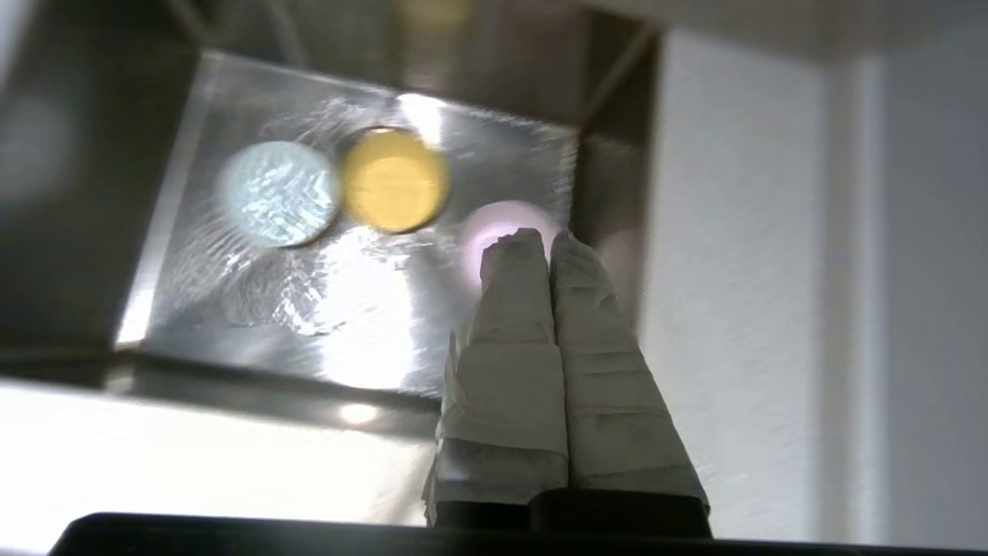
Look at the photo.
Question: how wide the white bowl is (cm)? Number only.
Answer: 13.7

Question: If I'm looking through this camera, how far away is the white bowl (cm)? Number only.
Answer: 57.0

